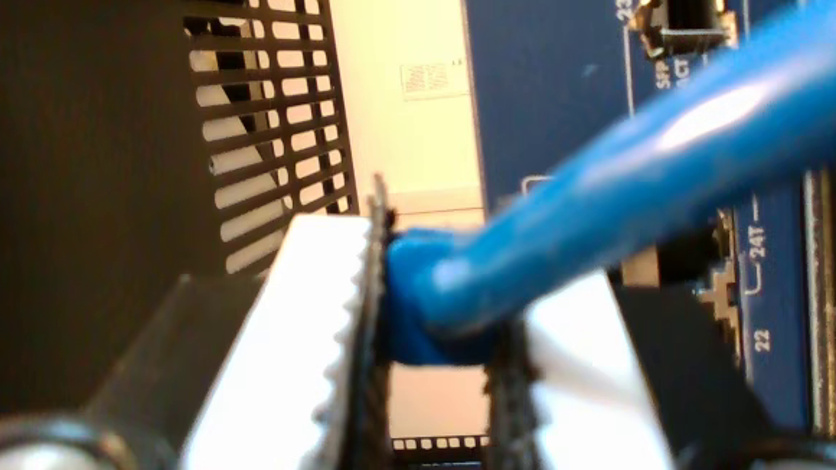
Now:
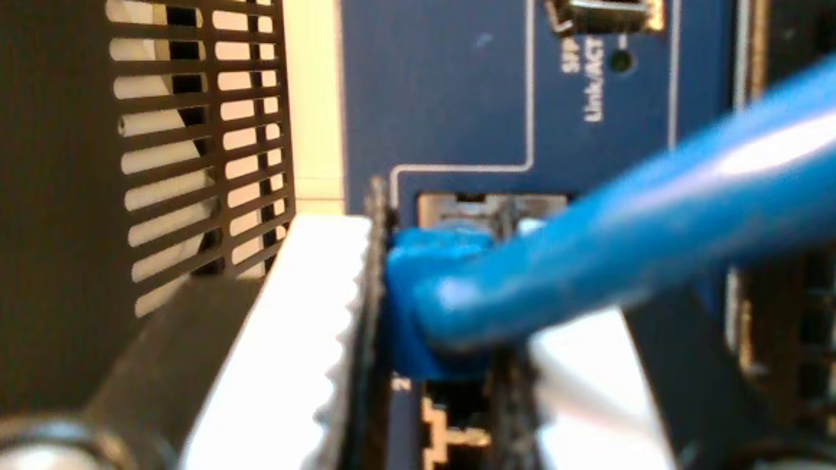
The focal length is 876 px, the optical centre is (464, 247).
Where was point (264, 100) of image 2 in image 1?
[324, 129]
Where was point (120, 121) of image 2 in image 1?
[208, 161]
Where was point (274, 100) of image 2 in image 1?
[333, 128]
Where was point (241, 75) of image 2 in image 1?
[304, 108]
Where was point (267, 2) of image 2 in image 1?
[319, 37]
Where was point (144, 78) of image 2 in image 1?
[225, 120]
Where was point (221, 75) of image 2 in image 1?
[289, 110]
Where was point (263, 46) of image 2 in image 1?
[319, 79]
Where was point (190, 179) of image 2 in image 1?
[271, 208]
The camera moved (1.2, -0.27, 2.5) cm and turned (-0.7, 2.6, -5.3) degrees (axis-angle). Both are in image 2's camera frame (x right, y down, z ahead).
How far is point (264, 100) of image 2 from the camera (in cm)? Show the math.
In image 1: (324, 129)
Lens distortion: small
With the camera's turn undone = (324, 129) rotated by (0.7, -2.6, 5.3) degrees = (295, 103)
Parallax in x = 295 - 264 = 31 px
Pixels from centre = 295 - 464 = -169 px
Depth = (focal length * move right - pixels from centre * move ahead) / parallax = (876 * 1.2 - (-169) * 2.5) / 31 = (1051.2 - (-422.5)) / 31 = 1473.7 / 31 = 47.5 cm
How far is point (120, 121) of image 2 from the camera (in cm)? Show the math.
In image 1: (208, 161)
Lens distortion: small
With the camera's turn undone = (208, 161) rotated by (0.7, -2.6, 5.3) degrees = (174, 123)
Parallax in x = 174 - 120 = 54 px
Pixels from centre = 174 - 464 = -290 px
Depth = (focal length * move right - pixels from centre * move ahead) / parallax = (876 * 1.2 - (-290) * 2.5) / 54 = (1051.2 - (-725)) / 54 = 1776.2 / 54 = 32.9 cm
